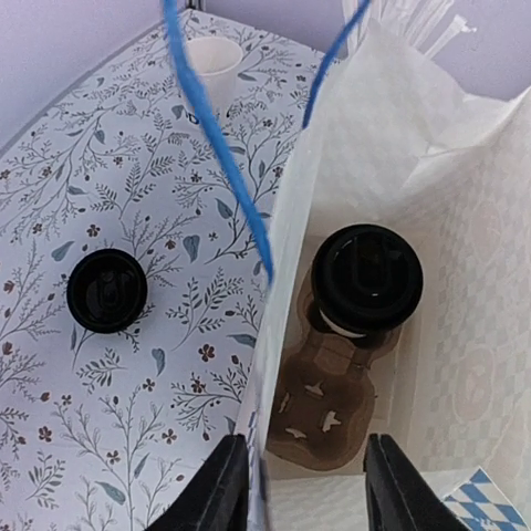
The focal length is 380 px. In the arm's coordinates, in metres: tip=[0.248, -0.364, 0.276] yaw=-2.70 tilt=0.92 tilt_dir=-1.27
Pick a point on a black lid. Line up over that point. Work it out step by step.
Black lid: pixel (106, 290)
Going straight down, the gripper lands at: (256, 439)
Gap right in the picture ≈ -0.169 m
Gap up in the picture ≈ 0.139 m
Picture right, in the arm's axes = (cos(yaw), sin(yaw)) = (cos(-2.70), sin(-2.70)) = (-0.904, -0.427)
Picture up, in the arm's axes = (-sin(yaw), cos(yaw)) = (0.427, -0.904)
Move = gap right × picture right + gap up × picture up = -0.169 × (-0.904, -0.427) + 0.139 × (0.427, -0.904) = (0.212, -0.053) m
Goal = tip + move = (0.248, -0.364) + (0.212, -0.053) = (0.460, -0.417) m
Distance to move = √(0.212² + (-0.053)²) = 0.219 m
Lined up to begin with (within 0.02 m)? 0.219 ≥ 0.02, so no
